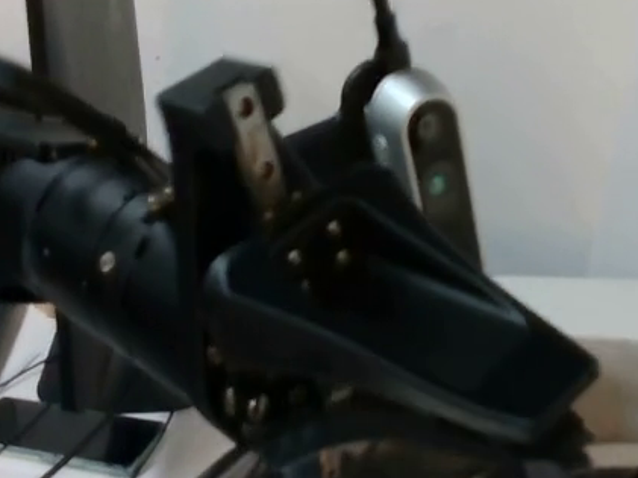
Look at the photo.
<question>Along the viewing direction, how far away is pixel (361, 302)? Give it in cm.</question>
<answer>17.8 cm</answer>
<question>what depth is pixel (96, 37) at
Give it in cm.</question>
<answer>75.8 cm</answer>
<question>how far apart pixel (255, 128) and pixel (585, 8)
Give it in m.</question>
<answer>0.982 m</answer>
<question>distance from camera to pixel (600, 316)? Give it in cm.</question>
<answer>106.0 cm</answer>
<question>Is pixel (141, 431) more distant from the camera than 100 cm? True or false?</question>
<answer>false</answer>
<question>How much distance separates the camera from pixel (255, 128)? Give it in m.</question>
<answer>0.186 m</answer>
